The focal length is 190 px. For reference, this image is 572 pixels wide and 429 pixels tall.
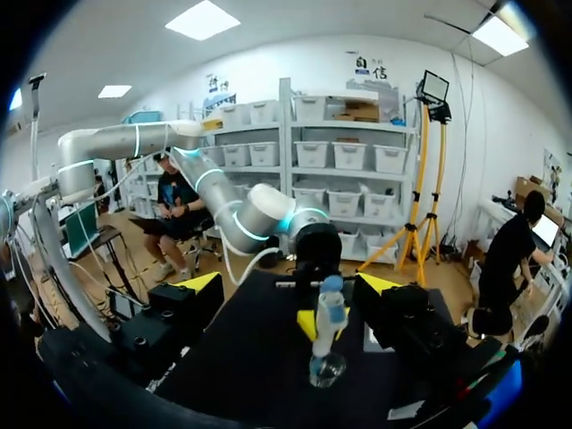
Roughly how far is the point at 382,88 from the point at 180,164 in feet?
6.72

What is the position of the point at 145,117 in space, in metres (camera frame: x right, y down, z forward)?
(-2.494, -1.574, 2.258)

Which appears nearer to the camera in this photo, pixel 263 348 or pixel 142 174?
pixel 263 348

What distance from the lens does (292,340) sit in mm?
377

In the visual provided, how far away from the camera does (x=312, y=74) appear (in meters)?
1.73

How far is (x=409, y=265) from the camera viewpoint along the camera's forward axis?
163.3cm

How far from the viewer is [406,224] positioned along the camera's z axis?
4.623 feet

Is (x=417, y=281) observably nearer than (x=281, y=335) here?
No

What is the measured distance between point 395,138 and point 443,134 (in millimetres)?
553

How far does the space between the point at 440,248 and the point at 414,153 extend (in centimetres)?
131.6

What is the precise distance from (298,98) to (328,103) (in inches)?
17.16

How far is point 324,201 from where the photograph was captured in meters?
1.74

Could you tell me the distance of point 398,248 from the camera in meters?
1.58

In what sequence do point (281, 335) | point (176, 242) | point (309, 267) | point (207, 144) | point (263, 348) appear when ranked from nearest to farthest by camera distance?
point (309, 267)
point (263, 348)
point (281, 335)
point (176, 242)
point (207, 144)

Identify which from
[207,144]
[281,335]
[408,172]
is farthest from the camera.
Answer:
[207,144]

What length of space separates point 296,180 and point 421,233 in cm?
159.3

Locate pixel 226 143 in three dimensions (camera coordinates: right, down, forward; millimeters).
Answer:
(-811, -839, 2239)

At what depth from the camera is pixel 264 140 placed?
2.07 meters

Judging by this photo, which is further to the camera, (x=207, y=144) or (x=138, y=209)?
(x=138, y=209)

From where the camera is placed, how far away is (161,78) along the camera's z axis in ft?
7.01

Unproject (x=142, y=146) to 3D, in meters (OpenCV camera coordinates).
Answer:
(-0.411, -0.175, 0.387)

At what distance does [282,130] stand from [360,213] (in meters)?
1.03

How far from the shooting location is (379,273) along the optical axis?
1.60 m
